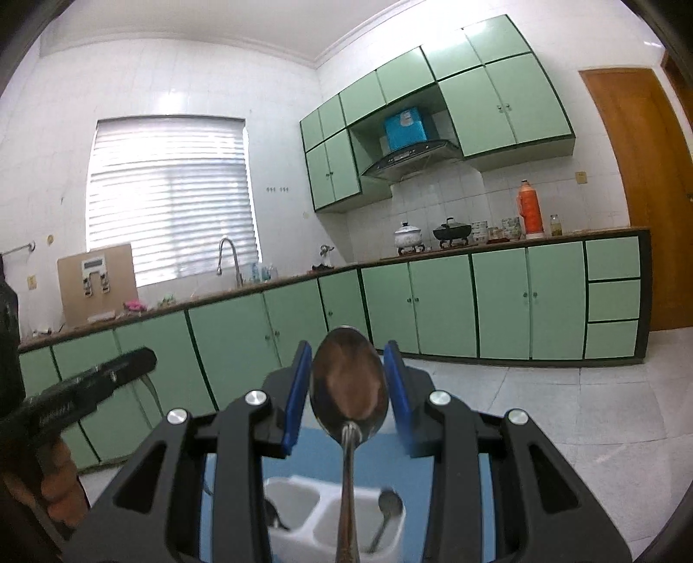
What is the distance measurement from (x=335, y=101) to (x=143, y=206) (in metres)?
1.898

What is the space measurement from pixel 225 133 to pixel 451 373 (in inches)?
105.20

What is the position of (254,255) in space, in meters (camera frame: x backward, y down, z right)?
(-2.112, -0.240, -0.792)

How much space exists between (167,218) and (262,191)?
897mm

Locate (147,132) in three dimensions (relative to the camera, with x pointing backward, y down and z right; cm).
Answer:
(-142.0, -123.4, -164.3)

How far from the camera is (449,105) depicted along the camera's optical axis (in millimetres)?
1415

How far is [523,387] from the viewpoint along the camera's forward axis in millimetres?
1164

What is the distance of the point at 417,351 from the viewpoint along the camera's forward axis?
6.352 ft

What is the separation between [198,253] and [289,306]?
856mm

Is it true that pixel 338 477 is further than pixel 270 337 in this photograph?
No

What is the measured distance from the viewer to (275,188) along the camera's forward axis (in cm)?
229.2

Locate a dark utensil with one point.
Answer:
[273, 517]

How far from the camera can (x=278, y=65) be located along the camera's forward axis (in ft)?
7.545

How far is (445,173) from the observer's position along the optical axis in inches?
79.01

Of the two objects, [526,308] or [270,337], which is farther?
[270,337]

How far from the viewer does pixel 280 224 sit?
2.307 meters

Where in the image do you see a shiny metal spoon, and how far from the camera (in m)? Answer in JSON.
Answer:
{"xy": [348, 390], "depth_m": 0.093}

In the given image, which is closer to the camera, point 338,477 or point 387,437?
point 338,477

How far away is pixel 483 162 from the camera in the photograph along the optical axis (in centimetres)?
152.8
